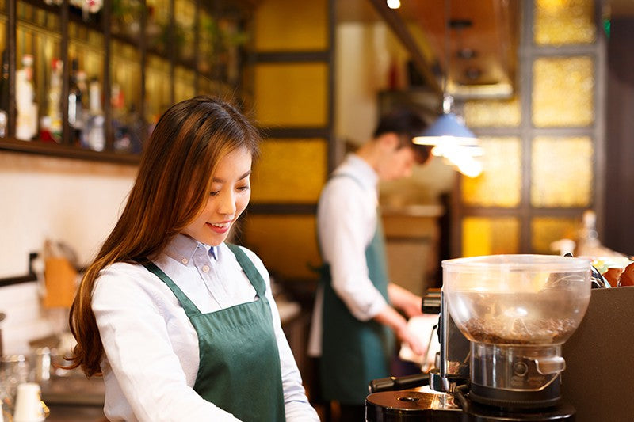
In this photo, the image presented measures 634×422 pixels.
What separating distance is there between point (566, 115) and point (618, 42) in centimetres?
135

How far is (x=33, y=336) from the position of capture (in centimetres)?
301

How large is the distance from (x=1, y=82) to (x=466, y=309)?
6.47ft

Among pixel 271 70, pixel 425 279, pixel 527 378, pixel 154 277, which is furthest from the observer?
pixel 425 279

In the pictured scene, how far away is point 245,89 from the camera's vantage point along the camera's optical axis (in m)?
5.17

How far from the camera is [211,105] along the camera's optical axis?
153 centimetres

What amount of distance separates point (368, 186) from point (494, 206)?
7.86ft

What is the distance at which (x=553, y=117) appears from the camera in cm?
565

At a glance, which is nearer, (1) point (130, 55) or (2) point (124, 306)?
(2) point (124, 306)

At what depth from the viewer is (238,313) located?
1602 mm

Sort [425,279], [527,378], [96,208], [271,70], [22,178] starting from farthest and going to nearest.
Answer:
1. [425,279]
2. [271,70]
3. [96,208]
4. [22,178]
5. [527,378]

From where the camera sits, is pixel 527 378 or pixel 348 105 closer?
pixel 527 378

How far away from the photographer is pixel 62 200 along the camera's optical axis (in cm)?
326

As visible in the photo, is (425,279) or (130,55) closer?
(130,55)

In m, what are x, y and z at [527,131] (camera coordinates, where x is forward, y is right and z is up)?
(5.70, 1.55, 0.59)

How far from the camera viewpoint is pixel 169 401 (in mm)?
1288

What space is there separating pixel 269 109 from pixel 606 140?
294 cm

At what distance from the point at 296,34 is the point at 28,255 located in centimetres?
280

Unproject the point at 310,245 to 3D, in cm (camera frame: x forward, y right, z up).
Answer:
(528, -5, -24)

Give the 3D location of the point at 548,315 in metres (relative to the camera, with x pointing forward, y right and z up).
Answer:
(1.18, 0.35, -0.16)

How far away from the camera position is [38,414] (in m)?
2.05

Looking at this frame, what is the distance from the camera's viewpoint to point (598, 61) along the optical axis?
5570 millimetres

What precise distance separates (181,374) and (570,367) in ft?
2.21
